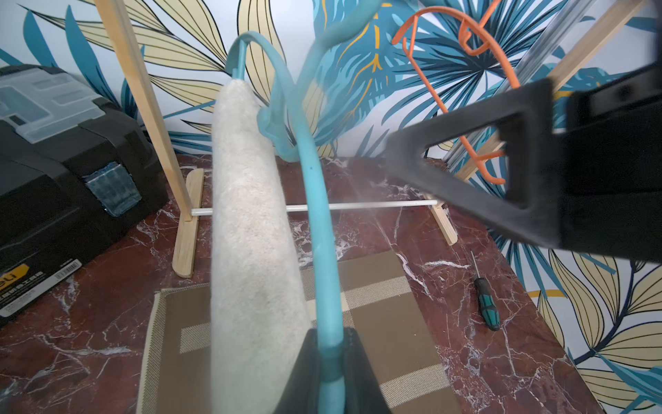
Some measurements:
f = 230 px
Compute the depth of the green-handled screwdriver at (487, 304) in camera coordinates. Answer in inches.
19.2 inches

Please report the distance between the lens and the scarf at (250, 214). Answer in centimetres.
16.5 centimetres

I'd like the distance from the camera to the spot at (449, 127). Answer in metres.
0.090 metres

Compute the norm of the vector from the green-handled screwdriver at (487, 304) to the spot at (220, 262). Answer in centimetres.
54.8 centimetres

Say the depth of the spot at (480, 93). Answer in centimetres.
63.8 centimetres

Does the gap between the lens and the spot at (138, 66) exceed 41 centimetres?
no

